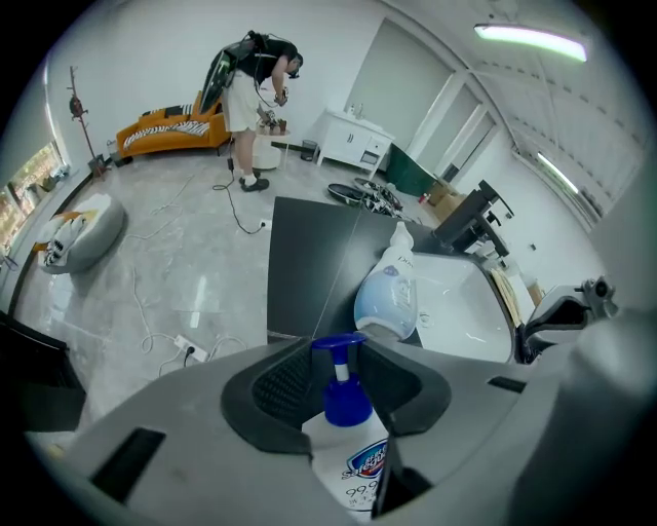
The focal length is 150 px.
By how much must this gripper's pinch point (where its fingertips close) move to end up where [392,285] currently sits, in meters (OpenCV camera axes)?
(0.052, -0.031, 0.037)

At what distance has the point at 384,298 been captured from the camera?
13.6cm

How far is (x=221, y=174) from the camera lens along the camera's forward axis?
1.39 metres

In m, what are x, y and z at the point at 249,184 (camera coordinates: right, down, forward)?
(-0.806, -0.769, 1.331)

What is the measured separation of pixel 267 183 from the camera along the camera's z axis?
1.44 m

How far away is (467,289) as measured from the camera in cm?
41.0

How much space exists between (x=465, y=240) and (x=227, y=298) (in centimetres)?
114.5

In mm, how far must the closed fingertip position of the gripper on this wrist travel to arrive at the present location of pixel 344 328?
51

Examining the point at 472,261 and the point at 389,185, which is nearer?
the point at 472,261

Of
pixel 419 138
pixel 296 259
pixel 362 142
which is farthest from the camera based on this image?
pixel 419 138

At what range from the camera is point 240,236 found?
1064 millimetres

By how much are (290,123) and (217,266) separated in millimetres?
2410

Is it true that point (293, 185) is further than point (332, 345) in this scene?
Yes

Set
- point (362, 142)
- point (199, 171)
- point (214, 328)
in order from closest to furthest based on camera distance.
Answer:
1. point (214, 328)
2. point (199, 171)
3. point (362, 142)

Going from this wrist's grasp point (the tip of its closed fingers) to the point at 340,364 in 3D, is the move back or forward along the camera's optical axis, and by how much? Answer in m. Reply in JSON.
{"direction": "back", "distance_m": 0.021}

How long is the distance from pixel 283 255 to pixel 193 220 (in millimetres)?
1375

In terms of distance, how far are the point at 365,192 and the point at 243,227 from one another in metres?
1.41

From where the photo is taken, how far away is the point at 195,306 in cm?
72.0

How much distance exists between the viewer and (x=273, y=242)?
0.19 metres

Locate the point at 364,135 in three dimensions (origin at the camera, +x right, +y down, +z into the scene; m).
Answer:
(0.486, -1.886, 1.895)

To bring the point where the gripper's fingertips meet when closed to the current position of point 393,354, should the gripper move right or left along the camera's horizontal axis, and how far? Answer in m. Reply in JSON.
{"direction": "right", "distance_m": 0.023}

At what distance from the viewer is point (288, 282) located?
0.550 feet

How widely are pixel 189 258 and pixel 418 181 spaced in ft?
11.21

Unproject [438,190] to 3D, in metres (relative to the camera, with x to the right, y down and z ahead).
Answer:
(2.227, -1.502, 2.700)

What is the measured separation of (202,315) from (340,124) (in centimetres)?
257.5

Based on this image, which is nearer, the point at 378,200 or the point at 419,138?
the point at 378,200

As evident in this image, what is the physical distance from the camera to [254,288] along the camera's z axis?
0.91 m
